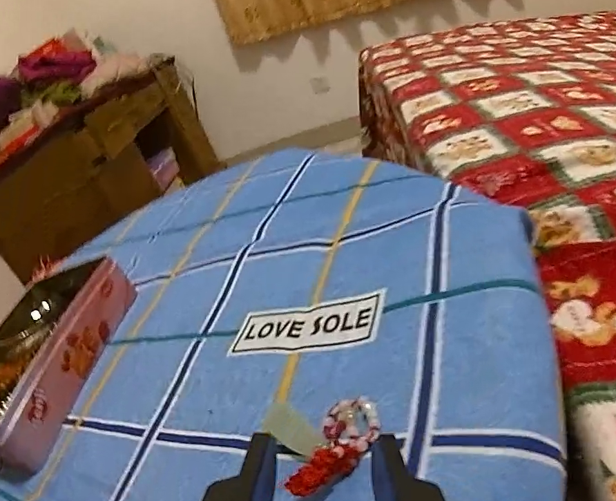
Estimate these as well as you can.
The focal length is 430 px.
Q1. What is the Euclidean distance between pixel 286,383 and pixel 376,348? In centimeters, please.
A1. 5.2 centimetres

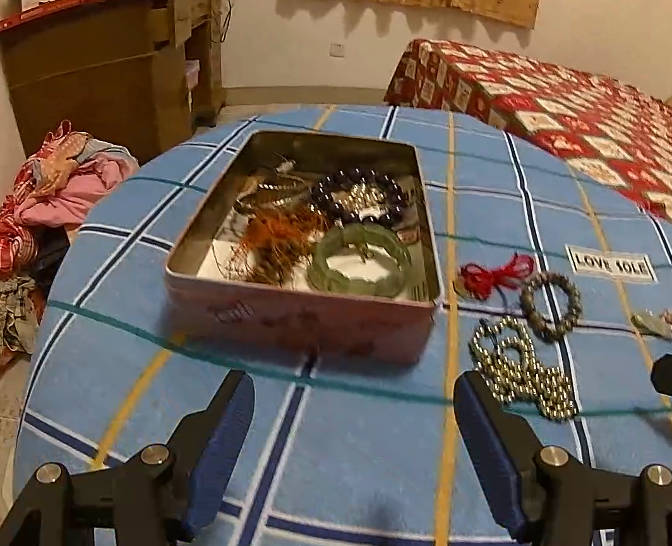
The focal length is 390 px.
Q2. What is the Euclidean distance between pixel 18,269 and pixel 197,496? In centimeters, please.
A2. 112.7 centimetres

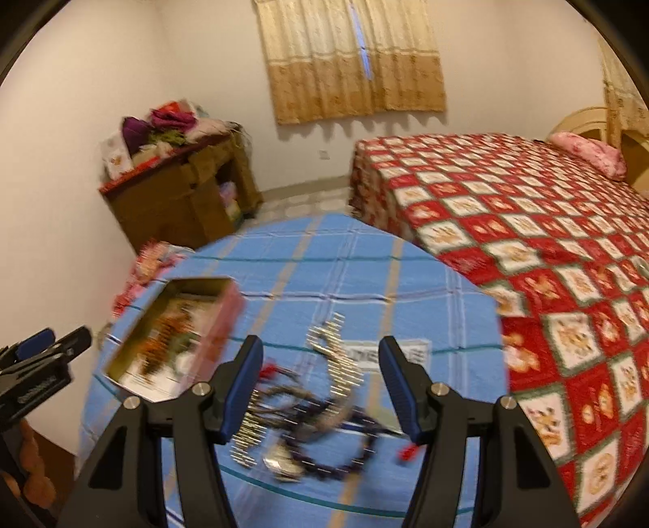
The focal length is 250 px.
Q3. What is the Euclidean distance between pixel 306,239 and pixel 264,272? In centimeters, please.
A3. 9.9 centimetres

